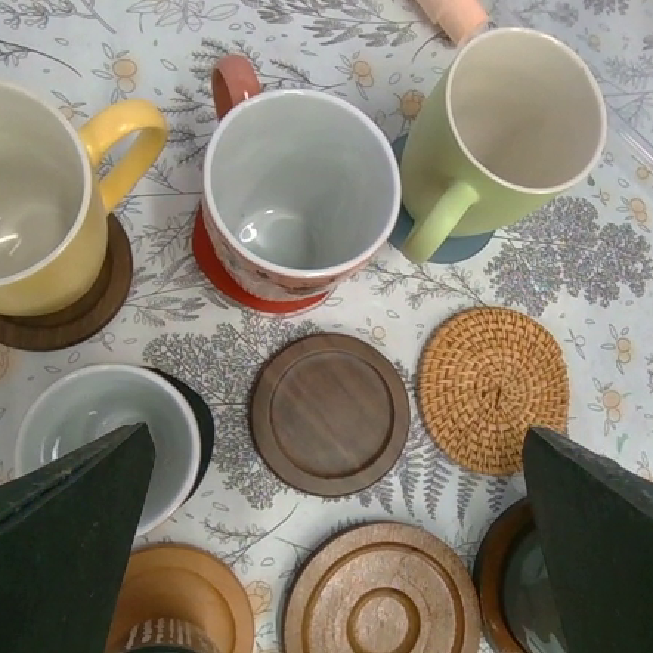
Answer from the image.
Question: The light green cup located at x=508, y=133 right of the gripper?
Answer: yes

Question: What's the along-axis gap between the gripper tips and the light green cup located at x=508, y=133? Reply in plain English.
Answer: The approach-axis offset between the TCP and the light green cup located at x=508, y=133 is 24.6cm.

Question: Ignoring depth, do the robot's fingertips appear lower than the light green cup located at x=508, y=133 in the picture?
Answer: Yes.

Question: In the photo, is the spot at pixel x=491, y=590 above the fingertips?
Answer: No.

